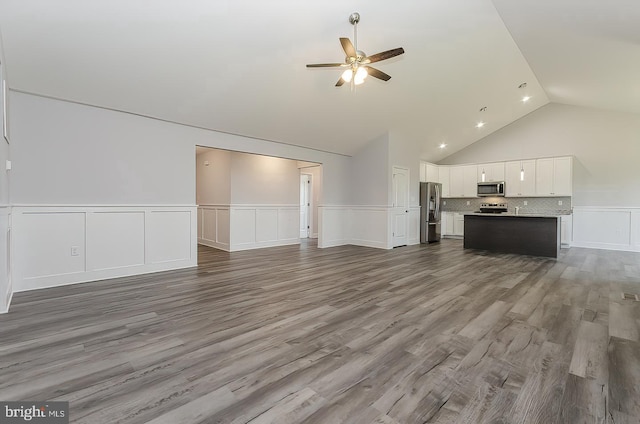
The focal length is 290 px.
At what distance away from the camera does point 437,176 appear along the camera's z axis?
376 inches

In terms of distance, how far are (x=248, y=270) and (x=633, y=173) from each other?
9.01 metres

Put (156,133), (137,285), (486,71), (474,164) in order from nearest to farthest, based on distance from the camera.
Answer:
(137,285) < (156,133) < (486,71) < (474,164)

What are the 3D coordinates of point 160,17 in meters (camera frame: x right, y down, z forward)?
(-1.68, -2.04, 3.05)

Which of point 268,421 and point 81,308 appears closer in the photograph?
point 268,421

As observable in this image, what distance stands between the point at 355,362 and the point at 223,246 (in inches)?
223

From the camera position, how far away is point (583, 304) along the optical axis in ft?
10.3

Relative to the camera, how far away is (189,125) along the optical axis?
16.1ft

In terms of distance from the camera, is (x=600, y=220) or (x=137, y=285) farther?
(x=600, y=220)

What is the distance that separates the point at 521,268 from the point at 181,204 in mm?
5862

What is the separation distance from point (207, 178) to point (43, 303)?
4911mm

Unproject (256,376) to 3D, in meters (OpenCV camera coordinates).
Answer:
(-0.39, 1.01, 1.79)

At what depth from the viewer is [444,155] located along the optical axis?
9.57 meters

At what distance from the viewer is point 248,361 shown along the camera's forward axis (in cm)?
196

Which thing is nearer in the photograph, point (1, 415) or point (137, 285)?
point (1, 415)

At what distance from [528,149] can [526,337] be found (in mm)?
7745

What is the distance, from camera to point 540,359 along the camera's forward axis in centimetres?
201

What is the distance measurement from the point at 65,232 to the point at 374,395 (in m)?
4.35

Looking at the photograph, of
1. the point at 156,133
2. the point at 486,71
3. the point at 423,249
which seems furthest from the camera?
the point at 423,249

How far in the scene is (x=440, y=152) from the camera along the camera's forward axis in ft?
30.2

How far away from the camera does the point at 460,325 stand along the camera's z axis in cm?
258

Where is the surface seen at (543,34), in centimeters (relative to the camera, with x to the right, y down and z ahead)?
(325, -258, 422)

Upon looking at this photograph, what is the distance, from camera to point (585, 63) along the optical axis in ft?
15.5
